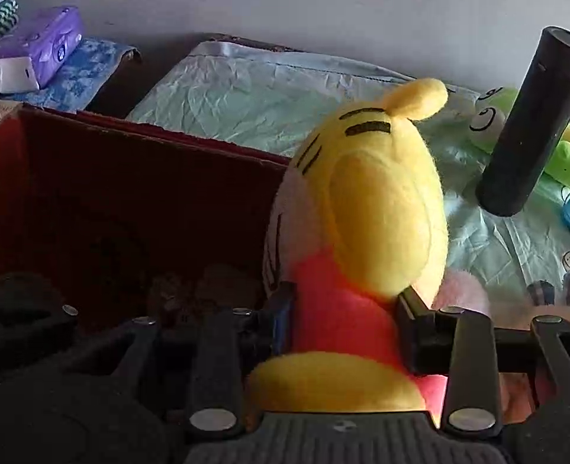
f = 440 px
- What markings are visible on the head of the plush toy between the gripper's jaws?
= The head bears short, dark stripes.
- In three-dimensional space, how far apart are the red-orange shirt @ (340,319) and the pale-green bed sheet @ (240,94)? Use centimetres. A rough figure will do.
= 47
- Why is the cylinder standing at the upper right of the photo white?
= The cylinder at the upper right is not white; it is black.
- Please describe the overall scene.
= A black gripper is positioned around a yellow plush toy dressed in red, beside the dark interior of a reddish-brown container. Behind them lies a wrinkled, pale-green sheet, with a black cylinder and a green plush-like item at the right. A purple object rests on blue patterned material at the upper left.
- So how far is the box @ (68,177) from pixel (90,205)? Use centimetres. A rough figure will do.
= 3
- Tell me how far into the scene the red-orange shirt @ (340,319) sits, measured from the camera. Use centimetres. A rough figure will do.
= 12
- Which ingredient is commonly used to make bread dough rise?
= Yeast.
